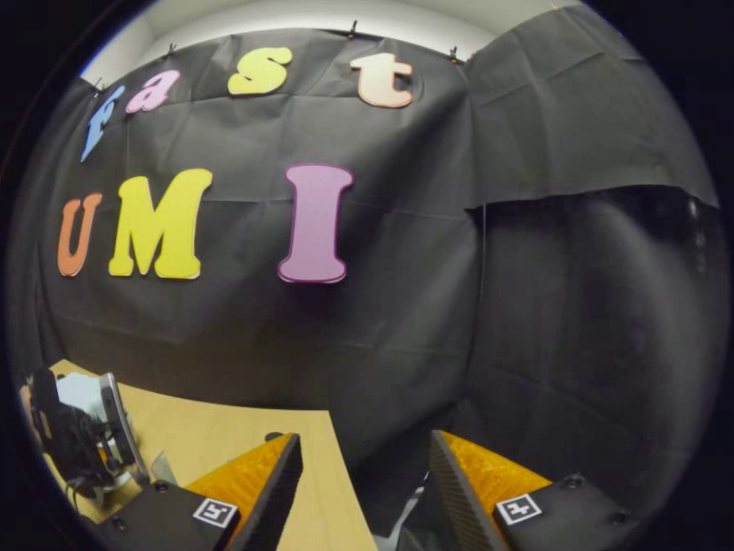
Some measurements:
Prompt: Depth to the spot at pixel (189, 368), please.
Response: Around 71.8 cm.

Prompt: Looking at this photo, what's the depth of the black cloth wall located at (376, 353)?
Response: Around 78.4 cm.

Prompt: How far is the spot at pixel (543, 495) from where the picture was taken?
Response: Around 6.0 cm.

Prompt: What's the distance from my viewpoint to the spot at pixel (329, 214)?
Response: Around 75.7 cm.

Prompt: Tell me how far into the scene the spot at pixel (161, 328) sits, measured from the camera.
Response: Around 70.2 cm.

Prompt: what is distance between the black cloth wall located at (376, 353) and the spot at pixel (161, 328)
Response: Around 59.3 cm.

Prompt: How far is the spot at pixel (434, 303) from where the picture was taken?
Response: Around 81.1 cm.

